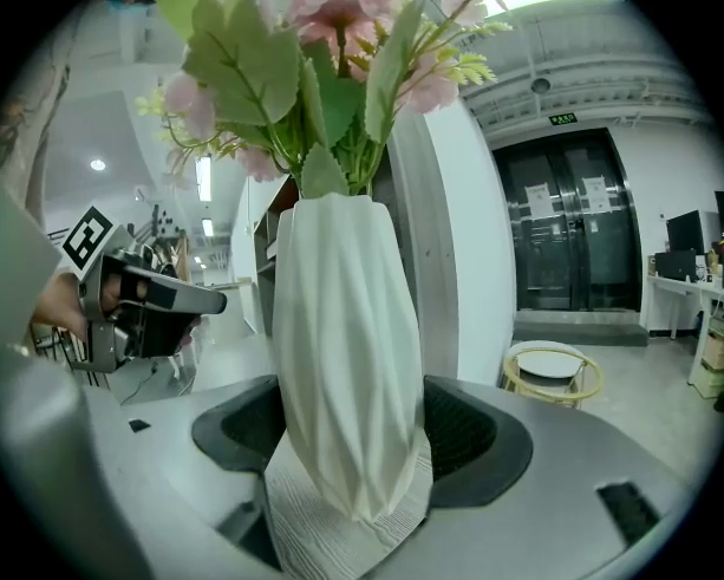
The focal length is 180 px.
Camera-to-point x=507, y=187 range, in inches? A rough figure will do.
76

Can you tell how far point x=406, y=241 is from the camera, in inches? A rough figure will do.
7

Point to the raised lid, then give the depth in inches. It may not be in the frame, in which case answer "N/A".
N/A

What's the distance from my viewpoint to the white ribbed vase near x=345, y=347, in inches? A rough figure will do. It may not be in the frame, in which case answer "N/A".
2

